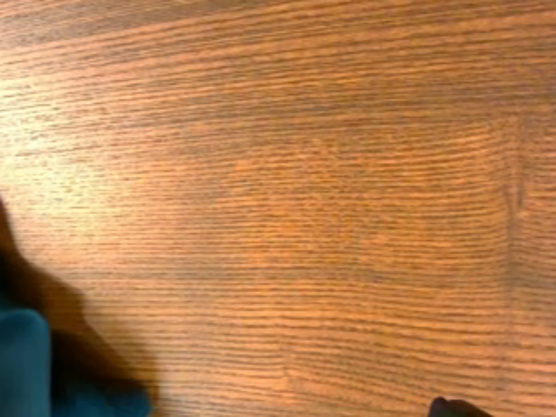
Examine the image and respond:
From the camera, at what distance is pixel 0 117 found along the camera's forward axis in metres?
0.229

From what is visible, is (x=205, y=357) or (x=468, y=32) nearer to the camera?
(x=468, y=32)

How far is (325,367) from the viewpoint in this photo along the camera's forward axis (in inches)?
8.55

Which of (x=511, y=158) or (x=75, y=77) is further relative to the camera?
(x=75, y=77)

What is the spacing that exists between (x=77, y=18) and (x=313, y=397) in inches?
6.90

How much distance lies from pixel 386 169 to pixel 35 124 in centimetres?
14.2

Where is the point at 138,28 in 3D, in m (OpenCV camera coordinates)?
(-0.054, -0.069, 0.212)

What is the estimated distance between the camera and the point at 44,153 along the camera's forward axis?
0.747ft

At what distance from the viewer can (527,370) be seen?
0.204 metres

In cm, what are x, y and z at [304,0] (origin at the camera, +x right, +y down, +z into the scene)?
(0.8, -7.2, 20.0)

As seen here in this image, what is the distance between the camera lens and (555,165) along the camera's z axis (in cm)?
19.4

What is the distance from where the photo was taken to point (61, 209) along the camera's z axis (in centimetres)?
22.9

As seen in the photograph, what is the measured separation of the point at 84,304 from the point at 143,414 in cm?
5.3

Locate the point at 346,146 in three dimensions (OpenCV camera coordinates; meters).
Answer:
(0.023, -0.021, 0.204)

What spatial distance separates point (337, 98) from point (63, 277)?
13.6 cm

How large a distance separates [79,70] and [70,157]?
0.036 meters

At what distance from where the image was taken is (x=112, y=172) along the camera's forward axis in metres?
0.223

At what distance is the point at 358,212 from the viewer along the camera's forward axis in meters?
0.207

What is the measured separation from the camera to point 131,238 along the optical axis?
22.5 centimetres
